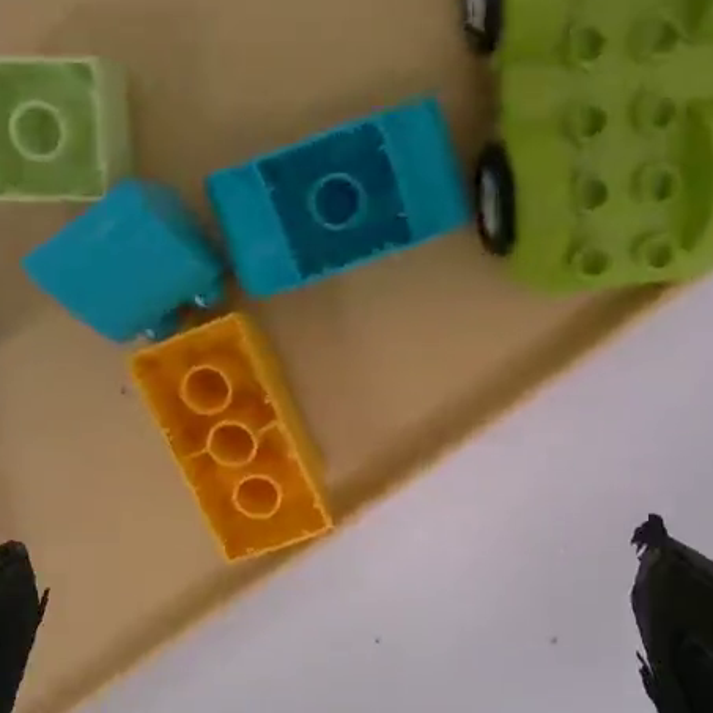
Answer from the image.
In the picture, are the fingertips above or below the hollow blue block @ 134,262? below
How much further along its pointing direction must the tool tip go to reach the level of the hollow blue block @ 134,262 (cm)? 7 centimeters
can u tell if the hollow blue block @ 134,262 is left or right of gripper left
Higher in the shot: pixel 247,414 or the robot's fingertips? pixel 247,414
